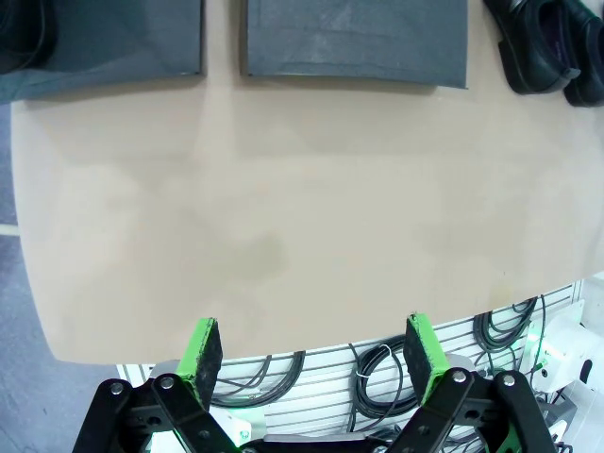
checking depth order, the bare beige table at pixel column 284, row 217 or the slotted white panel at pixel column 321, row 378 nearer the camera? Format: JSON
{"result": "bare beige table"}

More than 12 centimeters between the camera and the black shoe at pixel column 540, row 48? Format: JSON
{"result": true}

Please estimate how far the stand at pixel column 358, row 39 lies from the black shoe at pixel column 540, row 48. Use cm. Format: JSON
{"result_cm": 23.9}

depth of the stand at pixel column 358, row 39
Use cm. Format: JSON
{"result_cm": 26.0}

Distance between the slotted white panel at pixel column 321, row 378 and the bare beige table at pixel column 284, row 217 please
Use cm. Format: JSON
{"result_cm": 34.0}

